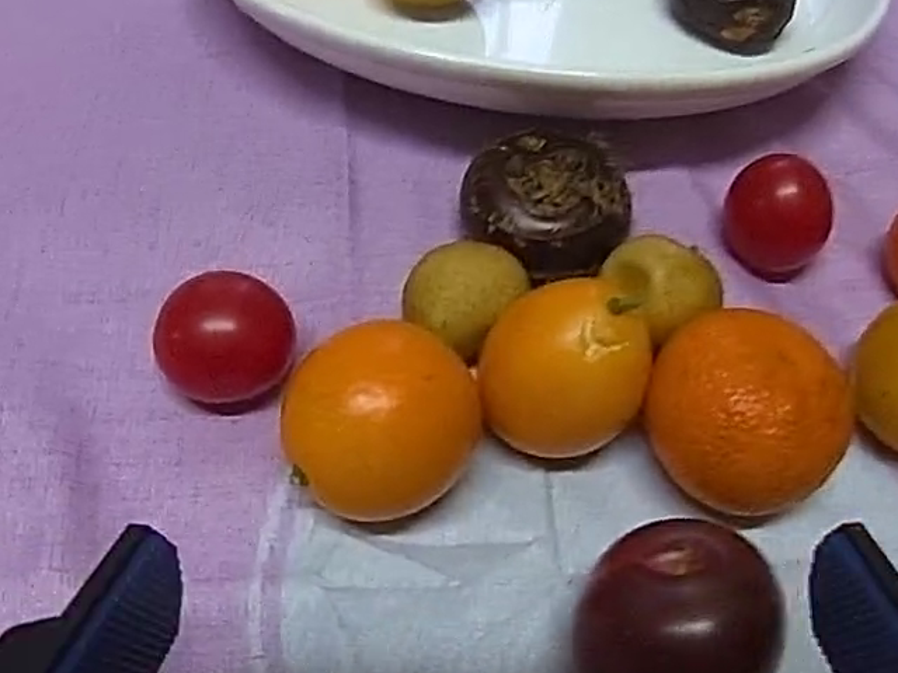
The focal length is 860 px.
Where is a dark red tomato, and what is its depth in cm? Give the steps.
Position in the image: (220, 330)
Edges: (224, 271), (224, 404)
Span in the image = 404 - 271 = 133 px
True span ~ 2.8 cm
Distance = focal length * true span / span in the image = 860 * 2.8 / 133 = 18.1 cm
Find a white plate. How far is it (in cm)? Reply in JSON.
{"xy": [571, 32], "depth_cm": 26.4}
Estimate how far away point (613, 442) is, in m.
0.185
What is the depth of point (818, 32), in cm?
26.6
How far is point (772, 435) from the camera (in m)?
0.156
